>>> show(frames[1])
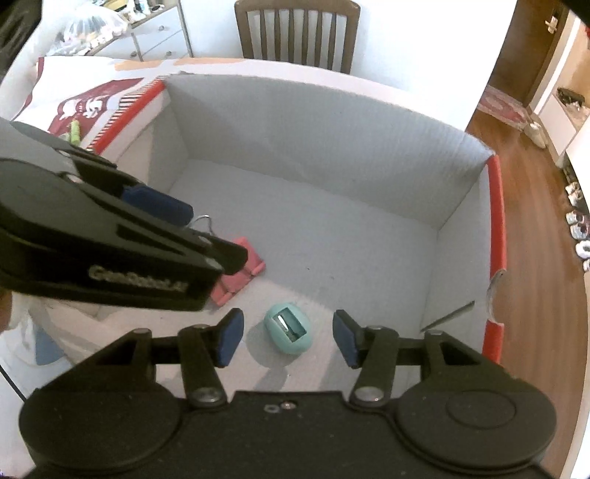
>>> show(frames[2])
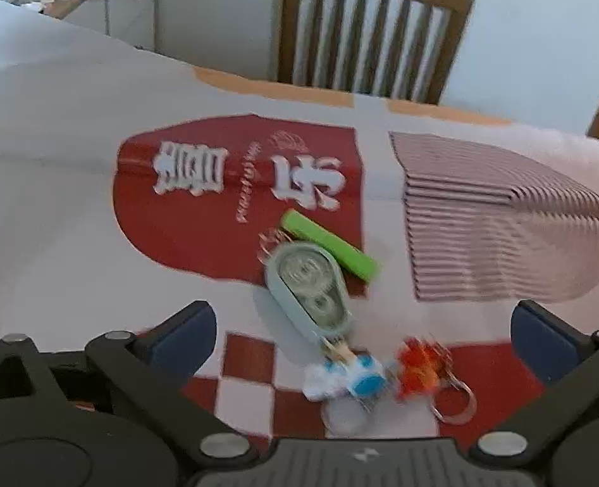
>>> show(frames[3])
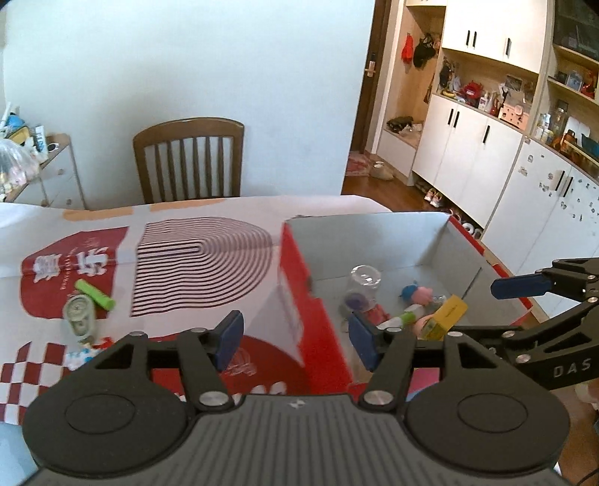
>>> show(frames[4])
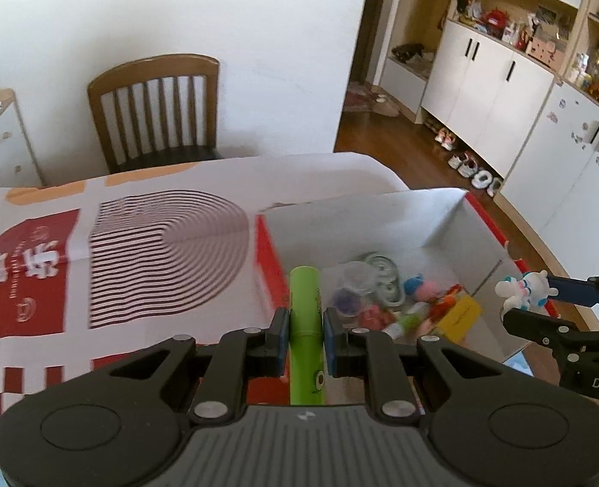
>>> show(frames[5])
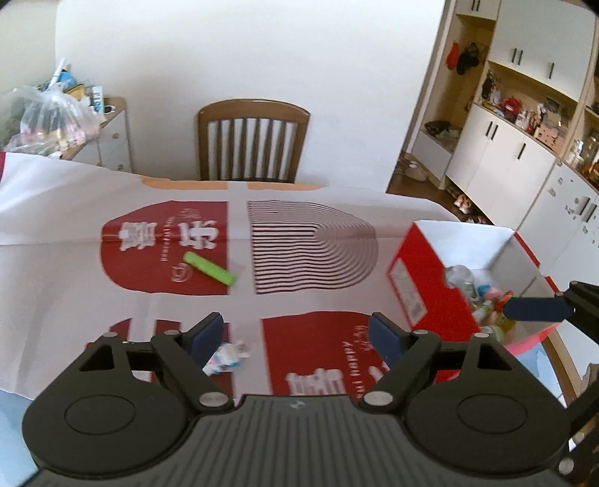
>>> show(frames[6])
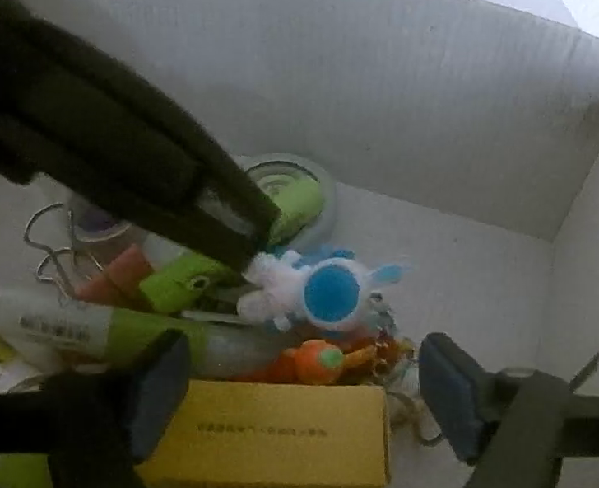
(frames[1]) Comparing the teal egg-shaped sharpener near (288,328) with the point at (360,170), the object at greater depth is the point at (360,170).
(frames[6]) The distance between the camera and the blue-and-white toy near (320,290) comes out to 20 cm.
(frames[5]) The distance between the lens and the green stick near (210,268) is 37 cm.
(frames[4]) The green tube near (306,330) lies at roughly 14 cm from the camera.
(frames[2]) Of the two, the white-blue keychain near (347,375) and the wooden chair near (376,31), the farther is the wooden chair.
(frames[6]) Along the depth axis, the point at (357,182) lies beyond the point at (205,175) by 18 cm.
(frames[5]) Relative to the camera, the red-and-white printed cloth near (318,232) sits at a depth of 47 cm.
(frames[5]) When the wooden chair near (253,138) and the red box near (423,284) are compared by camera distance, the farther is the wooden chair.
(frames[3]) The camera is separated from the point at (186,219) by 50 cm.
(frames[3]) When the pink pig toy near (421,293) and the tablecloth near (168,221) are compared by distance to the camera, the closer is the pink pig toy.
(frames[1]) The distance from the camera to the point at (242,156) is 26 cm.
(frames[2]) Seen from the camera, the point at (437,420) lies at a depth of 27 cm.
